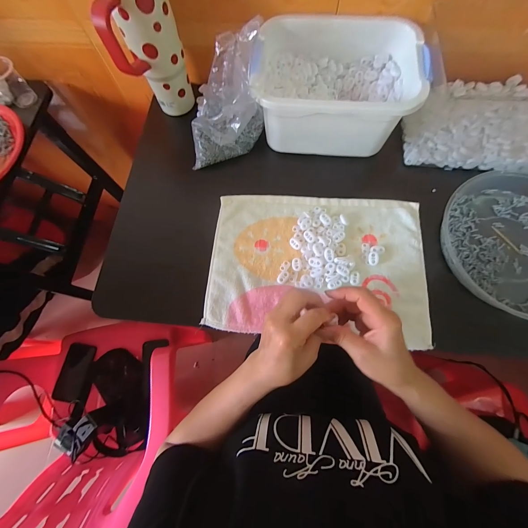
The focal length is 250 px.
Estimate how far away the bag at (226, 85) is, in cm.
41.4
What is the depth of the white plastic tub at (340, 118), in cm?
42.4
